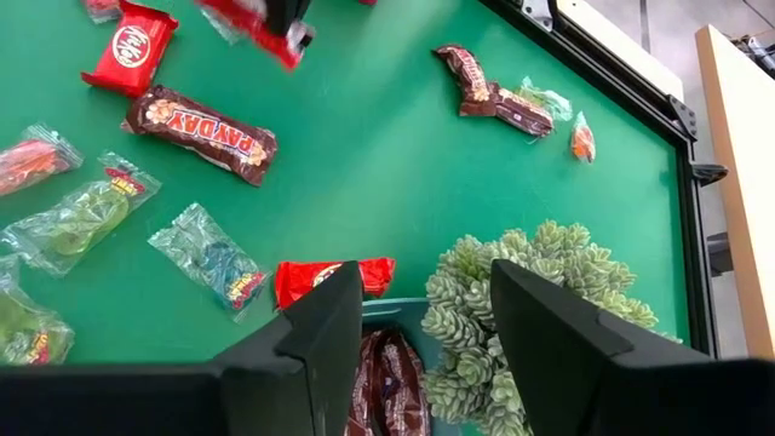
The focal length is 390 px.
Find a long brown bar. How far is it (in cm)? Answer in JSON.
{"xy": [200, 131], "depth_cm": 26.3}
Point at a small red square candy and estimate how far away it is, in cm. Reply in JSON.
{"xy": [130, 47], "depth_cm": 27.1}
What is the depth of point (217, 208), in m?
0.269
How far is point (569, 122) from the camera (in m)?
0.495
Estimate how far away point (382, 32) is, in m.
0.405
